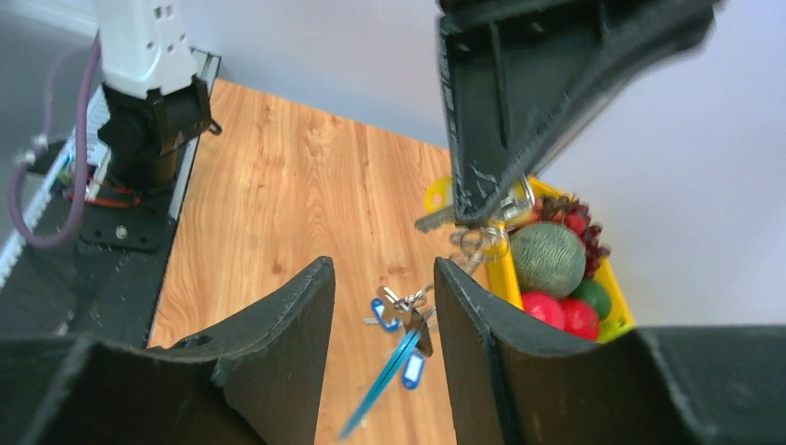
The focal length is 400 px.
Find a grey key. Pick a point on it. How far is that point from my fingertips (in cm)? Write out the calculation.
Where the fingertips would meet: at (372, 268), depth ~ 14.9 cm
Grey key: at (437, 218), depth ~ 17.8 cm
Forward = object depth - fingertip depth = 17.8 - 14.9 = 2.9 cm
Right of the fingertips ~ 2.8 cm
Down from the fingertips ~ -1.9 cm
Total distance = sqrt(forward**2 + right**2 + down**2) = sqrt(2.9**2 + 2.8**2 + (-1.9)**2) = 4.5 cm
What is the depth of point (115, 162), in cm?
41.5
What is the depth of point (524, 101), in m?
0.16
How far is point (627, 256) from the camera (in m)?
0.73
